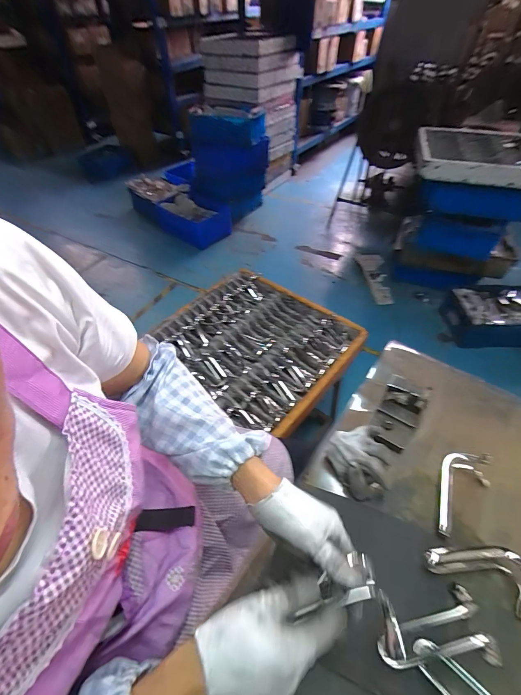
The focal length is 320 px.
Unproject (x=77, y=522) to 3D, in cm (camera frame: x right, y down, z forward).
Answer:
(-12.6, 12.0, 22.1)

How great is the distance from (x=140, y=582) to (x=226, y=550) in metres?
0.206

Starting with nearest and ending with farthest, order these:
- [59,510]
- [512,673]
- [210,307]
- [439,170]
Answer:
[59,510], [512,673], [210,307], [439,170]

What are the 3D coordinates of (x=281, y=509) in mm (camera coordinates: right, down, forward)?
(21, 162, 321)

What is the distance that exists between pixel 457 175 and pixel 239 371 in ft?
4.994

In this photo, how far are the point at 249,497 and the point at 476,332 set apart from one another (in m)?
1.844

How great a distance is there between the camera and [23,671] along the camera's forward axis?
0.687ft

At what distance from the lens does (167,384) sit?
421 mm

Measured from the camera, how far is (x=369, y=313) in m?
2.099

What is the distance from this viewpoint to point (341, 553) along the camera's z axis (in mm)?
311

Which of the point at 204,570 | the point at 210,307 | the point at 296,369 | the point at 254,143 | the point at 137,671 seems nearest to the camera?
the point at 137,671

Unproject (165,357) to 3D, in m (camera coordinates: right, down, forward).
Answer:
(-0.128, 0.014, 0.434)

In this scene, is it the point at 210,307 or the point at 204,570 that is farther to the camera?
the point at 210,307

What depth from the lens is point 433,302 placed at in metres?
2.032

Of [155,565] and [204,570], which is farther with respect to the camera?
[204,570]

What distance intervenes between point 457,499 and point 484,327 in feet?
5.201

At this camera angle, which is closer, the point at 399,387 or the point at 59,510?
the point at 59,510

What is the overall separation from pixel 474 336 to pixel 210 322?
1.502 metres

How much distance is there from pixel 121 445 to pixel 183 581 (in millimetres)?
226

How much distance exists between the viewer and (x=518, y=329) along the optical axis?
5.583 feet

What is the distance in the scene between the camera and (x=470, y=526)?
0.446 m

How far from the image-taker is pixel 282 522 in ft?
1.046

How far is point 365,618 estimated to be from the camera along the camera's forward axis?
36.8 centimetres
